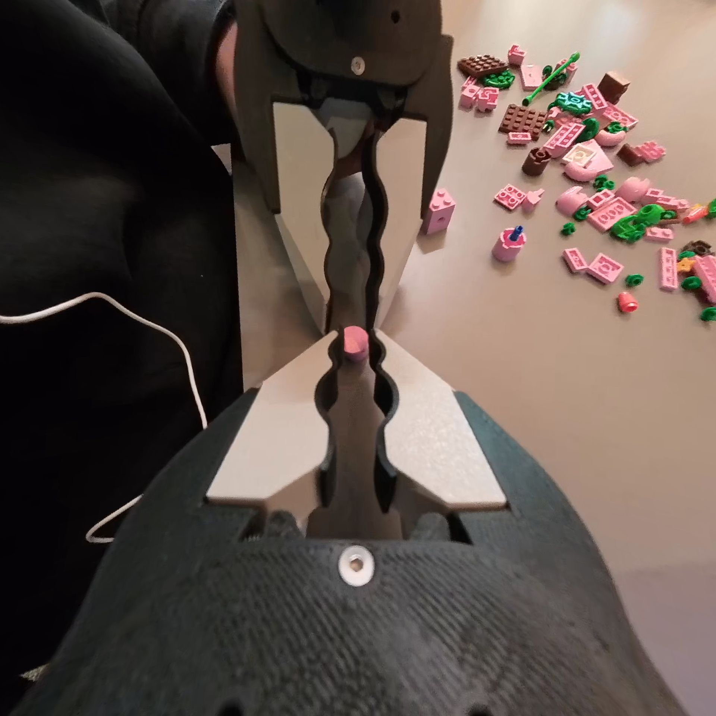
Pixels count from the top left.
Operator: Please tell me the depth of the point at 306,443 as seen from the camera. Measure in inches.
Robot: 3
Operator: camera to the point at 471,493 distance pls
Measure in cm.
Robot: 6
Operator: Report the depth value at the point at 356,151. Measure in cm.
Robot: 17
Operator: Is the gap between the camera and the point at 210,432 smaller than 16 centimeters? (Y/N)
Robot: Y
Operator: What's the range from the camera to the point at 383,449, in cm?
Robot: 8
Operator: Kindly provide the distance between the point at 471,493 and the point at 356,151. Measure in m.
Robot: 0.18
